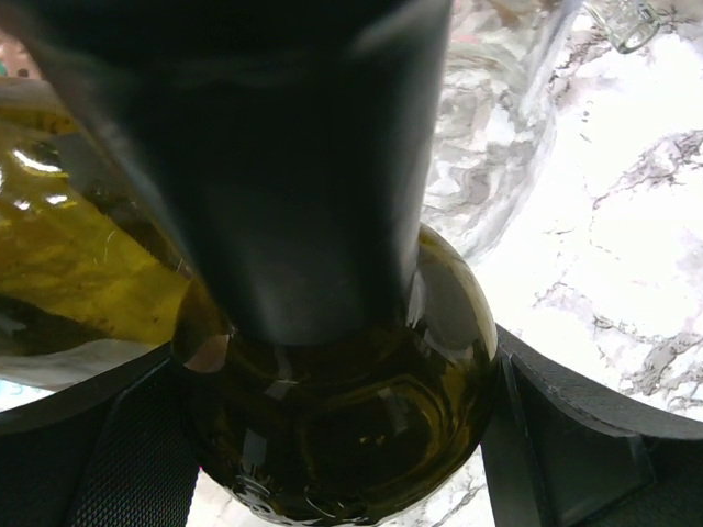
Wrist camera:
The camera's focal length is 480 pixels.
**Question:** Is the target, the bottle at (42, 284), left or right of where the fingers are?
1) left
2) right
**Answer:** 1

